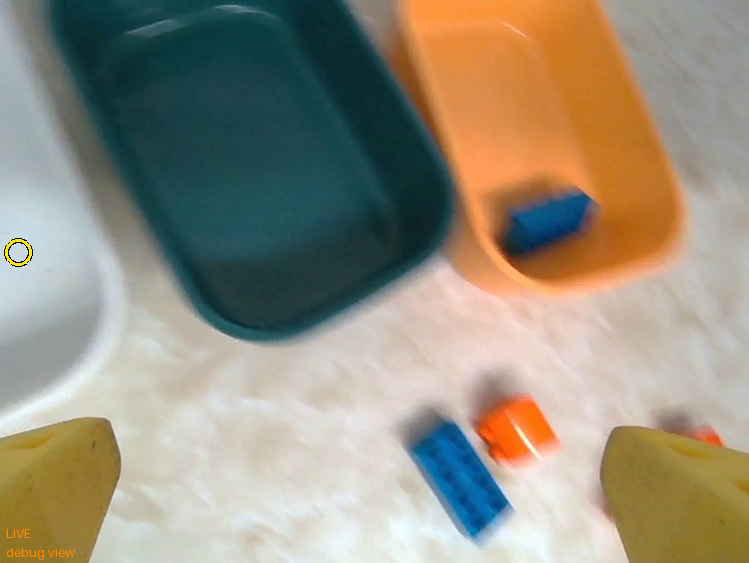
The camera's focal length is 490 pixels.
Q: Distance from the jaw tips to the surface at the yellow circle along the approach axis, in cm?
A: 17.9
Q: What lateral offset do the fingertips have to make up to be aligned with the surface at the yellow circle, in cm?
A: 19.4 left
